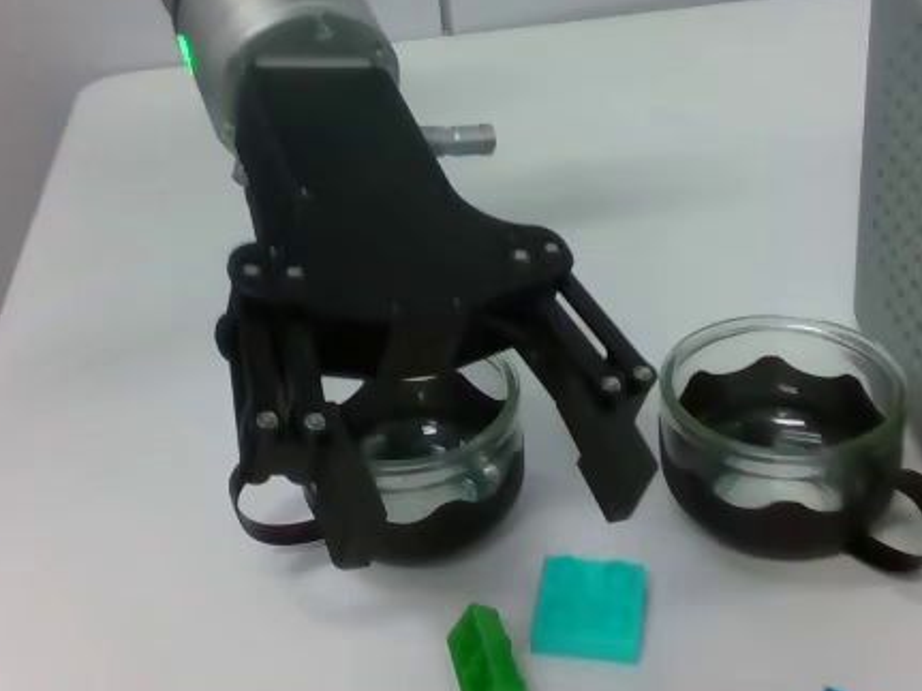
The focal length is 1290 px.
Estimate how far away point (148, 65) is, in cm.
80.2
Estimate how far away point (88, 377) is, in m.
0.530
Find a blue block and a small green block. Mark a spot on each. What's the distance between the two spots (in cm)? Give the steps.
Blue block: at (589, 602), depth: about 39.1 cm
Small green block: at (480, 647), depth: about 37.7 cm
Offset across the image: about 3.4 cm
Depth offset = 39.1 - 37.7 = 1.4 cm
Straight-line distance = sqrt(offset across the image^2 + depth offset^2) = sqrt(3.4^2 + 1.4^2) = 3.7 cm
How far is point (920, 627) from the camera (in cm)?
38.3
